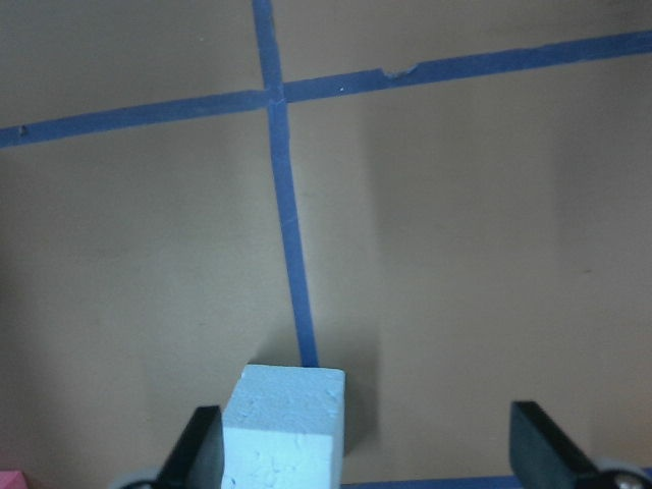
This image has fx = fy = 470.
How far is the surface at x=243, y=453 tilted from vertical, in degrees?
83 degrees
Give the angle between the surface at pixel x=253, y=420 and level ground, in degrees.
90 degrees
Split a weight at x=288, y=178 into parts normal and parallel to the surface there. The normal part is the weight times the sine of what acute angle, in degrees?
90 degrees
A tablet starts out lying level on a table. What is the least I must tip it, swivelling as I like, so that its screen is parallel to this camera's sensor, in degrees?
16 degrees
